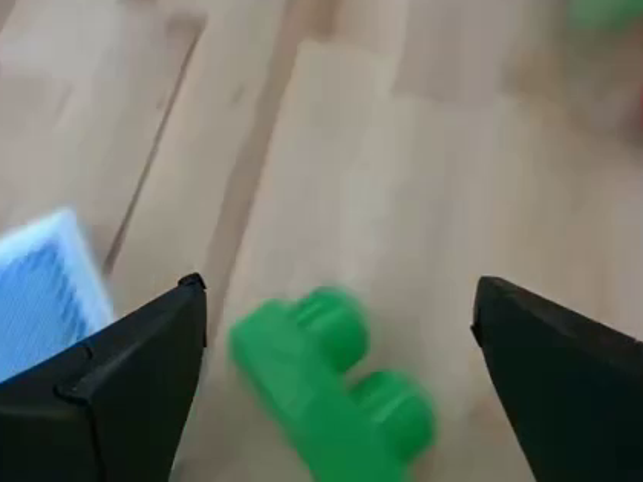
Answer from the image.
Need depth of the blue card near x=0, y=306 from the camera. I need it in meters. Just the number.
0.159
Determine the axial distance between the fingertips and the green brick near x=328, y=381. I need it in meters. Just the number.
0.017
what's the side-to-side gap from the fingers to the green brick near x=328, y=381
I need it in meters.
left by 0.003
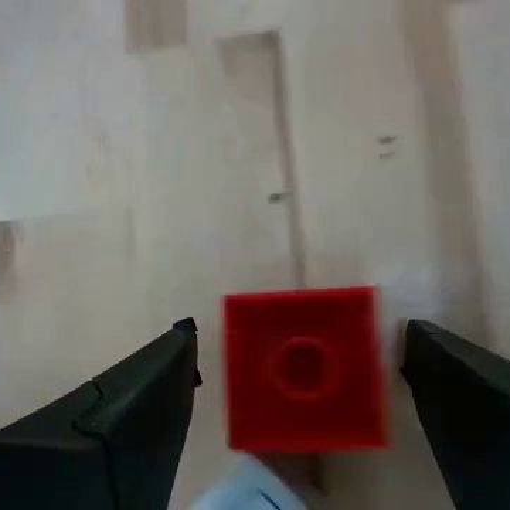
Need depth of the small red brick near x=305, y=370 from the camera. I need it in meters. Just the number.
0.089
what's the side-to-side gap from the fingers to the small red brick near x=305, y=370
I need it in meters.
left by 0.002
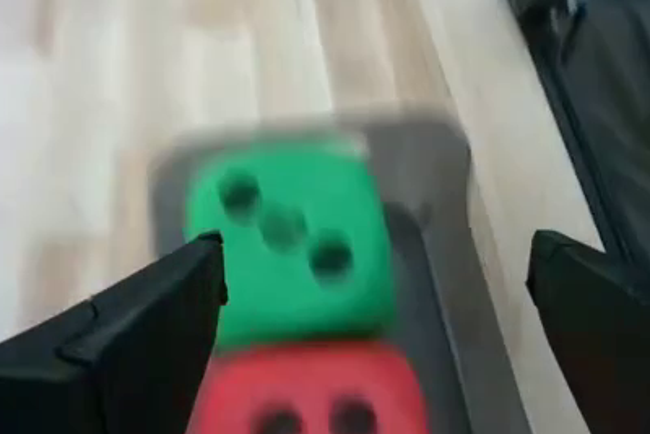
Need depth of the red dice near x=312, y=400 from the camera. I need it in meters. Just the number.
0.178
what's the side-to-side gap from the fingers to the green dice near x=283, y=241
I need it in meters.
left by 0.029
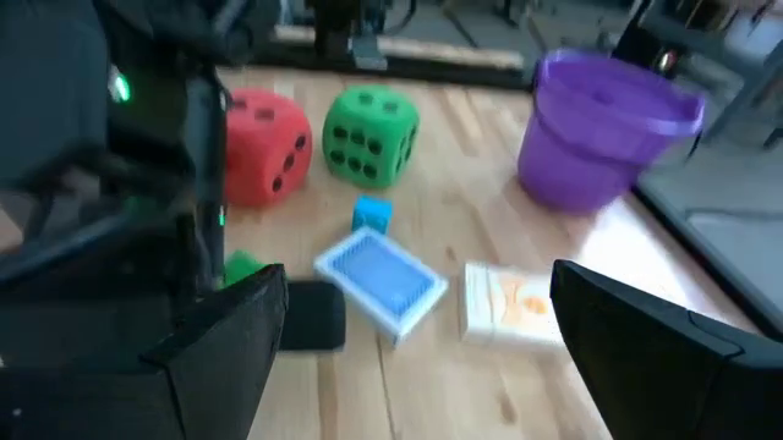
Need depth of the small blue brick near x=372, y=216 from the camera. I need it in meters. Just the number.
0.347
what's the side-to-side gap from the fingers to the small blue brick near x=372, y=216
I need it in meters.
left by 0.025
